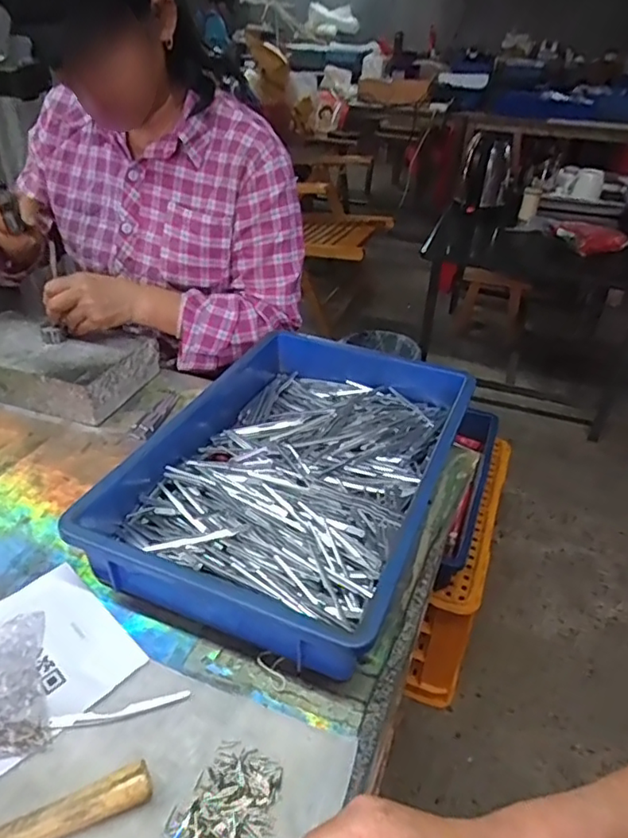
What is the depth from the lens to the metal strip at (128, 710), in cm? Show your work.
Edge pixels: (48, 725), (190, 696)
True size across the line of sight ≈ 11.2 cm
Apparent size = √((190 - 48)² + (725 - 696)²) = 145 px
Focal length ≈ 590 px
Distance = focal length · true size / apparent size = 590 · 11.2 / 145 = 45.6 cm
